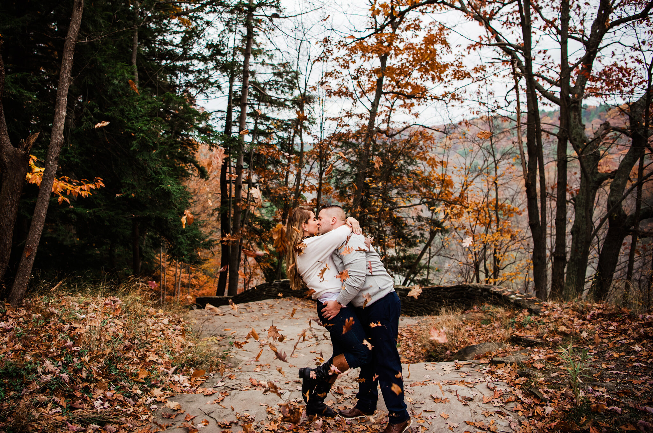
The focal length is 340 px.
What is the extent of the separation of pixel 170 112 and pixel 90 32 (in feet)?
10.6

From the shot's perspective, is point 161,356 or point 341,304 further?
point 161,356

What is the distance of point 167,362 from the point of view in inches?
156

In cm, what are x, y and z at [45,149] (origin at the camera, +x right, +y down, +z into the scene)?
(-571, -136, 694)

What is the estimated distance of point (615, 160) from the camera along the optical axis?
1809 centimetres

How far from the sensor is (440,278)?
1520 centimetres

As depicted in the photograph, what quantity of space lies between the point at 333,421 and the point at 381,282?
1.30m

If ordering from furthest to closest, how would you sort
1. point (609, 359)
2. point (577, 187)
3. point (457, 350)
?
point (577, 187), point (457, 350), point (609, 359)

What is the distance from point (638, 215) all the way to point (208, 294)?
1807 cm

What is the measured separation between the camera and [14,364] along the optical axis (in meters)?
2.87

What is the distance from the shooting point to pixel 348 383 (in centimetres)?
397

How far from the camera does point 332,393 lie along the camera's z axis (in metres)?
3.62

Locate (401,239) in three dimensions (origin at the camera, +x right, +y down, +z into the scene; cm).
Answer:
(289, 88, 1317)

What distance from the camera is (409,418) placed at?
2.55 m

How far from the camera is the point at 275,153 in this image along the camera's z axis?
13586 mm

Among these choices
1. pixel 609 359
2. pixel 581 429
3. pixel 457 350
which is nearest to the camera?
pixel 581 429

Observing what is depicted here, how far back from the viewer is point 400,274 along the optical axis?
13.8 m

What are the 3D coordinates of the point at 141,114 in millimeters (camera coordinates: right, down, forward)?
(-4469, -2468, 8273)

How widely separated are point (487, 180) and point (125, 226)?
11.6m

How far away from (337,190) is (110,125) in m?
8.04

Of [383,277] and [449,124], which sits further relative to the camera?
[449,124]

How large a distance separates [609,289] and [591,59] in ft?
19.5

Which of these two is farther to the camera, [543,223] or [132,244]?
[132,244]
